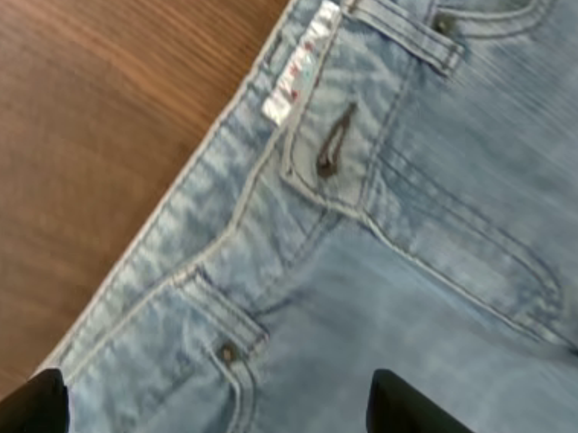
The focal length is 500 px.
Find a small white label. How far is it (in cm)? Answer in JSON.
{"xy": [298, 75], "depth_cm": 20.0}
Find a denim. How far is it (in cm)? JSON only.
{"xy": [484, 264], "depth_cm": 23.4}
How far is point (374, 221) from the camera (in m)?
0.218
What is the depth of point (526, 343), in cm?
25.2
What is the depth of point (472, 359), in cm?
24.9
